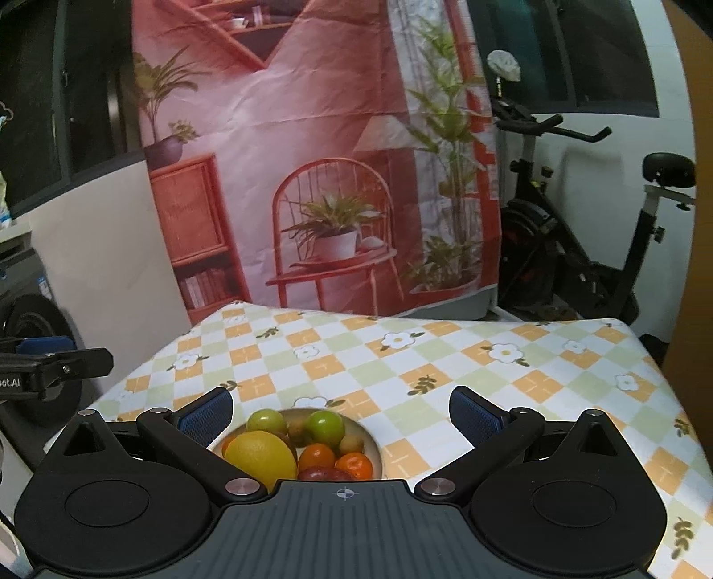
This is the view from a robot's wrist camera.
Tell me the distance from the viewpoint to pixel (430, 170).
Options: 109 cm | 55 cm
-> 109 cm
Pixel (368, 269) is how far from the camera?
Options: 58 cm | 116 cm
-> 116 cm
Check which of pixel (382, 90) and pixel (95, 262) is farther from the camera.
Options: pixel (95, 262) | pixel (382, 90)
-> pixel (95, 262)
